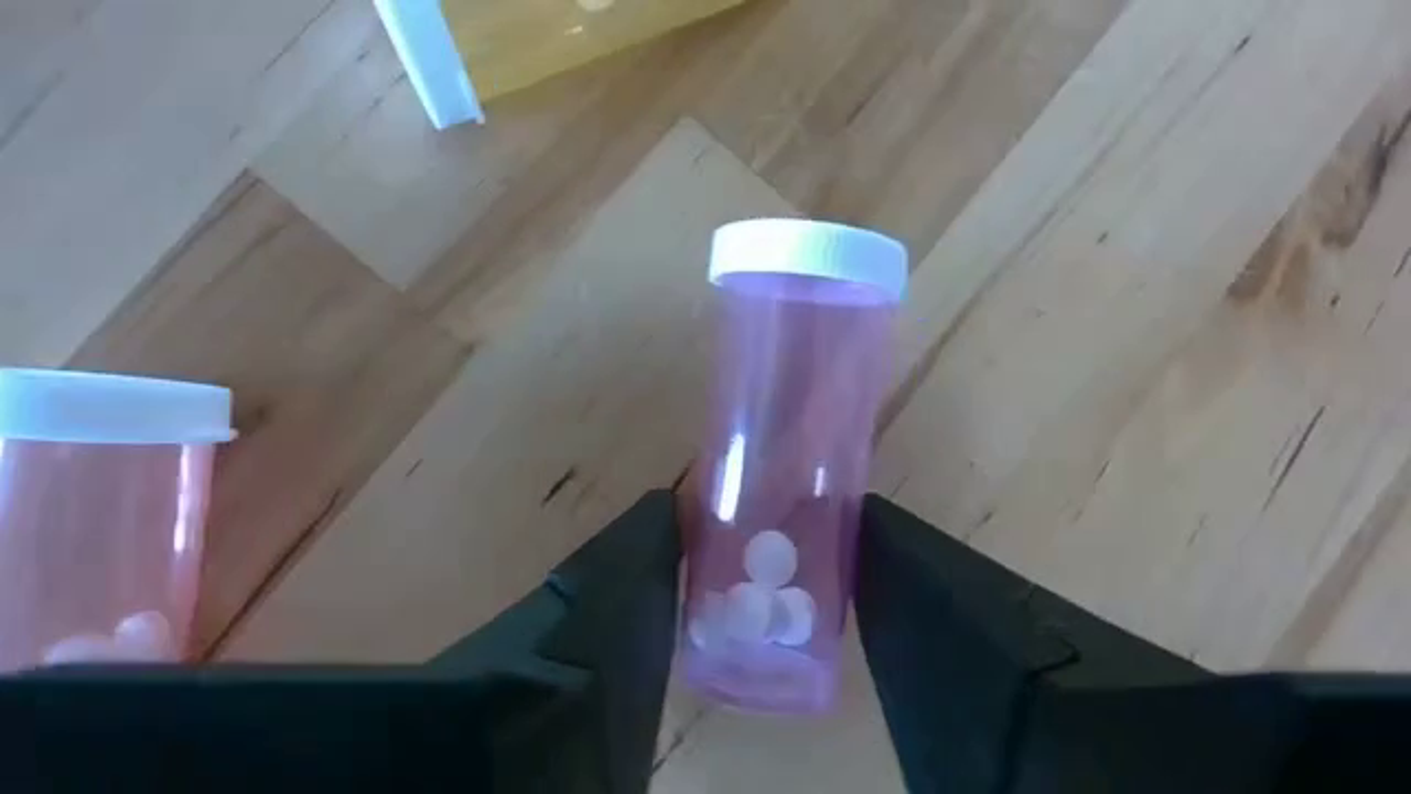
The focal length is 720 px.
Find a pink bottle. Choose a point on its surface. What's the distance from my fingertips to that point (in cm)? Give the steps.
Where the fingertips would meet: pixel (776, 528), depth: about 11.0 cm
Pink bottle: pixel (777, 464), depth: about 8.9 cm
Forward = object depth - fingertip depth = 8.9 - 11.0 = -2.1 cm
Right of the fingertips: about -0.2 cm
Down from the fingertips: about -1.1 cm
Straight-line distance = sqrt(forward^2 + right^2 + down^2) = sqrt((-2.1)^2 + (-0.2)^2 + (-1.1)^2) = 2.4 cm
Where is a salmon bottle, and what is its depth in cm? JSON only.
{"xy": [100, 530], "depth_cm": 8.7}
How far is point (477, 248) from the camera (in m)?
0.105
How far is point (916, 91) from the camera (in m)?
0.112
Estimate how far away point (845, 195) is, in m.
0.111
